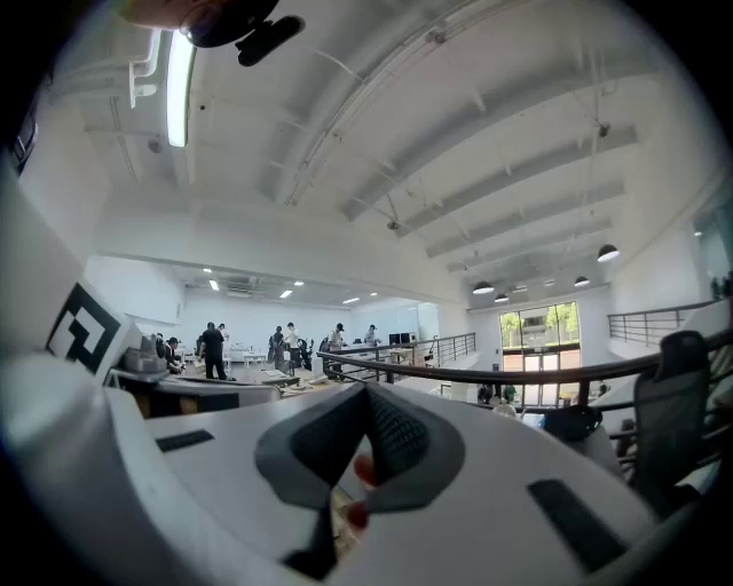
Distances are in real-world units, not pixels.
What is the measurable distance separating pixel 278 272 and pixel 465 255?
534.9 centimetres

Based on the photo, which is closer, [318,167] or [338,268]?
[318,167]

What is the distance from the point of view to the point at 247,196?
2129mm

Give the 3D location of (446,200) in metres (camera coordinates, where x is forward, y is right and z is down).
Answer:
(3.106, 1.595, -1.951)

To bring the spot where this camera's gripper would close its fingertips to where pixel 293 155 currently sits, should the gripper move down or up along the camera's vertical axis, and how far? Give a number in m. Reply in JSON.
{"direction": "up", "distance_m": 1.874}

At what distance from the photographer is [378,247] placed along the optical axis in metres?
3.786

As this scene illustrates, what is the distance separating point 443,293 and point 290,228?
4814mm

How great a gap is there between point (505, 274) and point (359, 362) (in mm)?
6473

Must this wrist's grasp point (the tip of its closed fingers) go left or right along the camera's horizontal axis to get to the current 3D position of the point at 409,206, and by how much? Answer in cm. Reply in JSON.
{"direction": "right", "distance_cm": 85.0}

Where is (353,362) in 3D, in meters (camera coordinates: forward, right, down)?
(1.846, -0.167, 0.742)

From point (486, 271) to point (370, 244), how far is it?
4683 millimetres

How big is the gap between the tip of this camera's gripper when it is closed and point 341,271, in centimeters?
300.7

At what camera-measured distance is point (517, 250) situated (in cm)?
414.1

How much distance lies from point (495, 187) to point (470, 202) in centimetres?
55.0

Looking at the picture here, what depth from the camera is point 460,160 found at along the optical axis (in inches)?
83.57

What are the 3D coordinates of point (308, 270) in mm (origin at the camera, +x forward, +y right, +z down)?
(2621, -940, -396)

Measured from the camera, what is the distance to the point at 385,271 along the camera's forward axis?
3786 millimetres

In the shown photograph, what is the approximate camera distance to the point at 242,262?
1.992 m

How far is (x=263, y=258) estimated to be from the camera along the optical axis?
2.200 metres

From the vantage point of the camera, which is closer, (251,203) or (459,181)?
(251,203)

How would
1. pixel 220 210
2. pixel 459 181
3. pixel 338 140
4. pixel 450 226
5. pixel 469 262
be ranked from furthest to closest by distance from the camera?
pixel 469 262
pixel 450 226
pixel 459 181
pixel 220 210
pixel 338 140

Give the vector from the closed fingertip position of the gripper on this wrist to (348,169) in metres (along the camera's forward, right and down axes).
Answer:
(2.136, -0.286, -1.941)

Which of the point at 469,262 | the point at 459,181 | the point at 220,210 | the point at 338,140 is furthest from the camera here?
the point at 469,262

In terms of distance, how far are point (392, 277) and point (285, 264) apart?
2.326m

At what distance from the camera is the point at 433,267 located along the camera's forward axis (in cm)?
526.7

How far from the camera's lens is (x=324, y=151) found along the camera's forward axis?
5.609 ft

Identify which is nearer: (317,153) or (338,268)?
(317,153)
